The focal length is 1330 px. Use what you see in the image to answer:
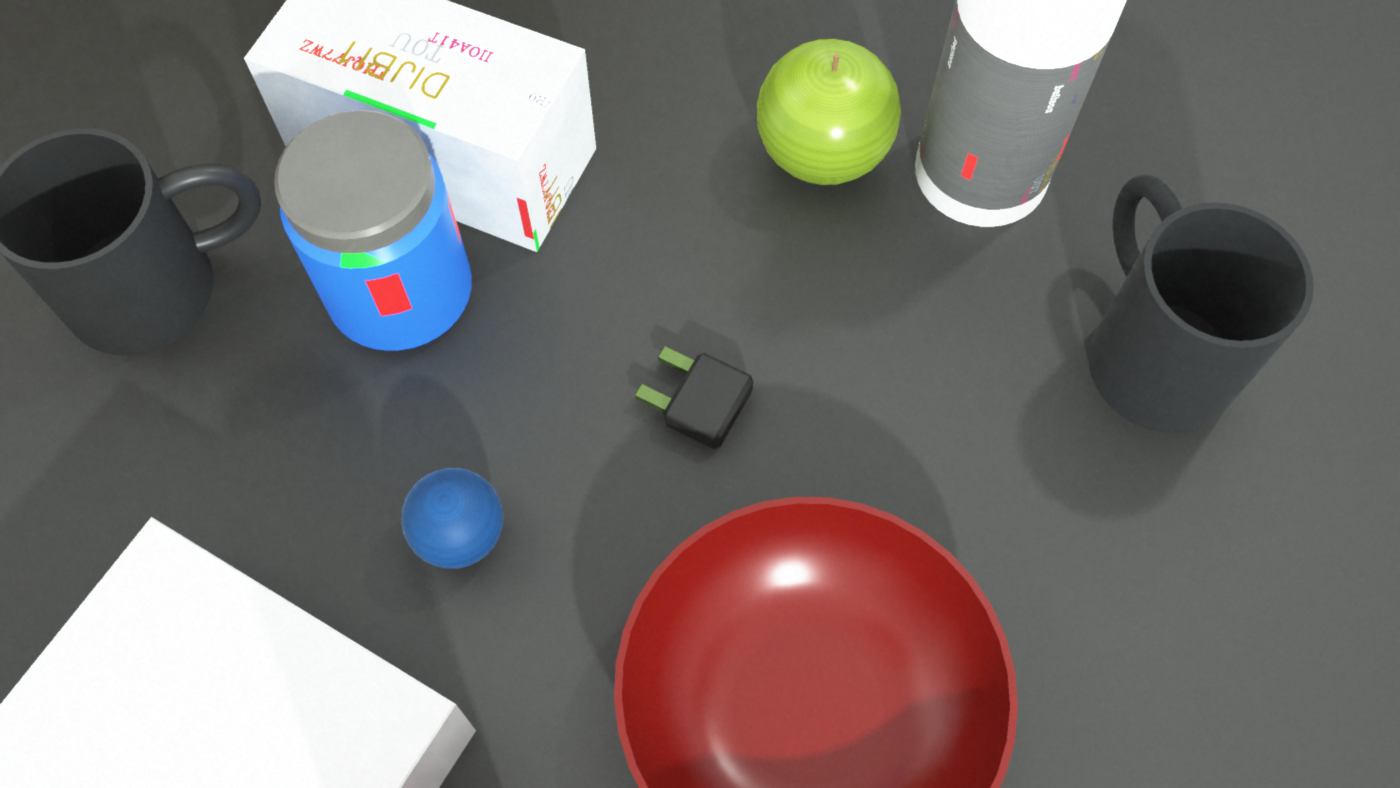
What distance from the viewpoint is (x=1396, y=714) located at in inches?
21.79

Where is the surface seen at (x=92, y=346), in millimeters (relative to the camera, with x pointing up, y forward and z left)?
(22, 622, 285)

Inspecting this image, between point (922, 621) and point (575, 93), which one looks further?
point (575, 93)

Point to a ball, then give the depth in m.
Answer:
(452, 518), 0.546 m

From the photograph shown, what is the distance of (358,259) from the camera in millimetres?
549

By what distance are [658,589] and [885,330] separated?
0.584ft

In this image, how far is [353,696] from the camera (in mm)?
504

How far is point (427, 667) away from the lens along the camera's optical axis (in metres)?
0.56

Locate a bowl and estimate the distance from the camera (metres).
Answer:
(814, 658), 0.559 metres

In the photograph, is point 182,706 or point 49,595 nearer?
point 182,706

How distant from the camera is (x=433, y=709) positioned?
19.75 inches

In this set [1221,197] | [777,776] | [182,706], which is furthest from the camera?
[1221,197]

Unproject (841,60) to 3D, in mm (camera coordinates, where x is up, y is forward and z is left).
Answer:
(155, 619, -66)

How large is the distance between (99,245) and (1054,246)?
46.5 centimetres

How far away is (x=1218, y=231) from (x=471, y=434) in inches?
13.46

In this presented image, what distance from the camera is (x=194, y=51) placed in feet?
2.30

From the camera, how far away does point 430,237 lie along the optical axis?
22.07 inches

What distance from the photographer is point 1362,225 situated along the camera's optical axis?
25.82 inches

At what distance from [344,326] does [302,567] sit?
0.365 feet
